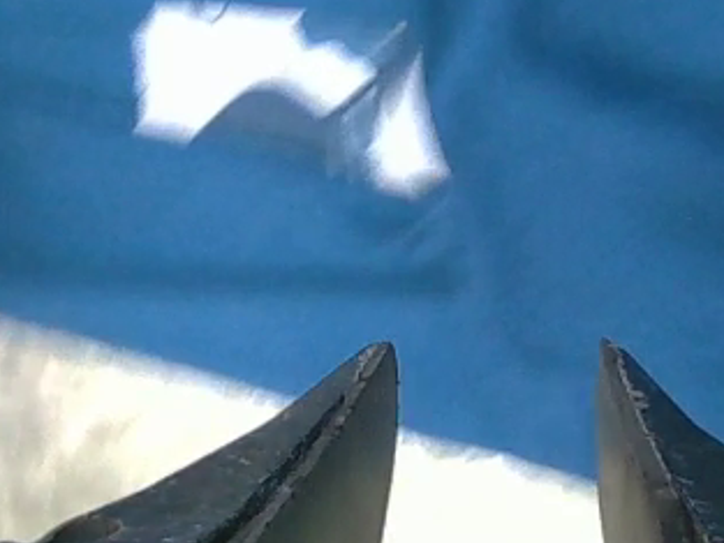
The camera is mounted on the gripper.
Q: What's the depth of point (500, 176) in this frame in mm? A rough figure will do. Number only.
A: 232
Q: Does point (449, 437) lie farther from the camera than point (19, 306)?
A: no
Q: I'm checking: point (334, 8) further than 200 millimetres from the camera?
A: yes
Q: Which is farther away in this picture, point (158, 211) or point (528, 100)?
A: point (158, 211)
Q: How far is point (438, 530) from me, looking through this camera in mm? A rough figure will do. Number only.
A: 278
